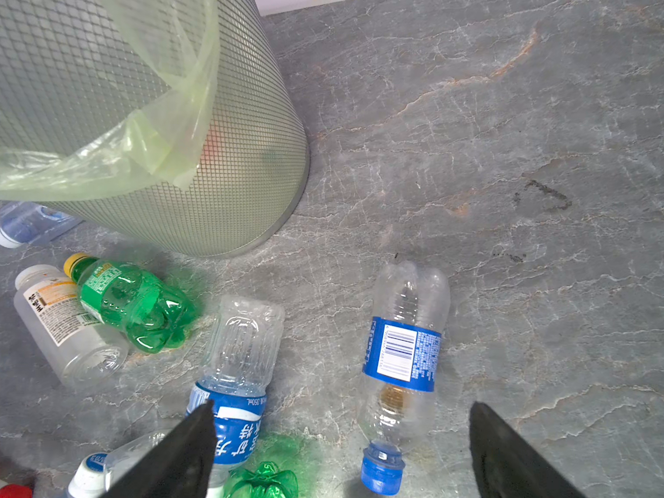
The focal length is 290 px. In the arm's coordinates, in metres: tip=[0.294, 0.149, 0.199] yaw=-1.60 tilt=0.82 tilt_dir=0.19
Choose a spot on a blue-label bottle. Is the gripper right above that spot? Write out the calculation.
Blue-label bottle: pixel (400, 358)
Going straight down, the gripper lands at: (378, 385)
Offset right in the image ≈ 0.016 m
Offset up in the image ≈ 0.017 m
Image right, in the arm's axes = (cos(yaw), sin(yaw)) = (cos(-1.60), sin(-1.60)) = (-0.029, -1.000)
Image up, in the arm's axes = (-sin(yaw), cos(yaw)) = (1.000, -0.029)
Move = offset right × image right + offset up × image up = 0.016 × (-0.029, -1.000) + 0.017 × (1.000, -0.029) = (0.017, -0.016) m
Target = tip + move = (0.294, 0.149) + (0.017, -0.016) = (0.311, 0.133) m
Length of the move = √(0.017² + (-0.016)²) = 0.023 m
Lined up (within 0.02 m)? 0.023 ≥ 0.02, so no
